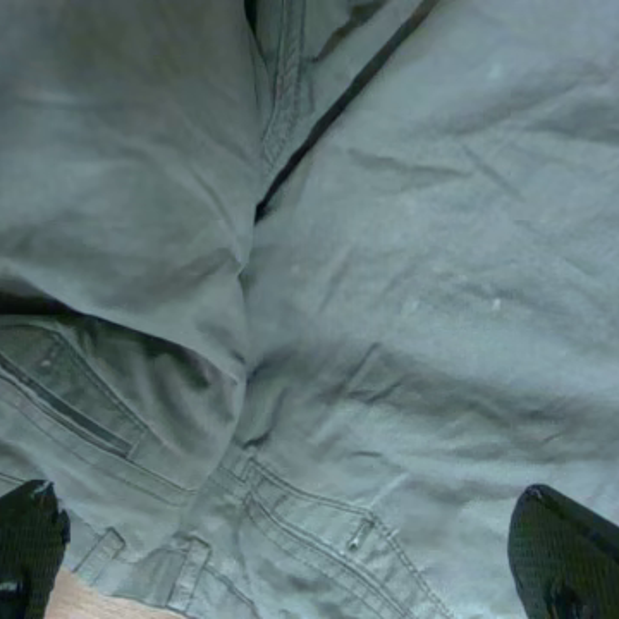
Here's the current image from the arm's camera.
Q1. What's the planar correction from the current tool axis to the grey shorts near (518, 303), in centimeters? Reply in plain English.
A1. Move 10.4cm to the right and 3.2cm down.

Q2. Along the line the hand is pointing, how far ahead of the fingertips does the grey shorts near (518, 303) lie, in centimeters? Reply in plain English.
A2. 15.9cm from the fingertips.

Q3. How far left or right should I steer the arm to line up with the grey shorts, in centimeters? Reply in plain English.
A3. About 10.4cm to the right, I think.

